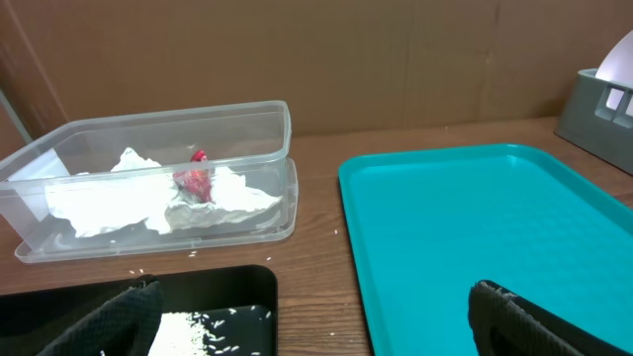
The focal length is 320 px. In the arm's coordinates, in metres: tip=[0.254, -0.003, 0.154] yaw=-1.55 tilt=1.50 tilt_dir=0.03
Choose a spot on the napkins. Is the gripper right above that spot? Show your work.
Napkins: pixel (110, 202)
Going straight down, the gripper lands: below the image
Gap right in the image ≈ -0.228 m
Gap up in the image ≈ 0.214 m
Image right, in the arm's axes = (cos(yaw), sin(yaw)) = (cos(-1.55), sin(-1.55)) = (0.021, -1.000)
Image up, in the arm's axes = (-sin(yaw), cos(yaw)) = (1.000, 0.021)
Move = gap right × image right + gap up × image up = -0.228 × (0.021, -1.000) + 0.214 × (1.000, 0.021) = (0.209, 0.232) m
Target = tip + move = (0.254, -0.003) + (0.209, 0.232) = (0.463, 0.229) m
Length of the move = √(0.209² + 0.232²) = 0.312 m
Lined up (within 0.02 m)? 0.312 ≥ 0.02, so no
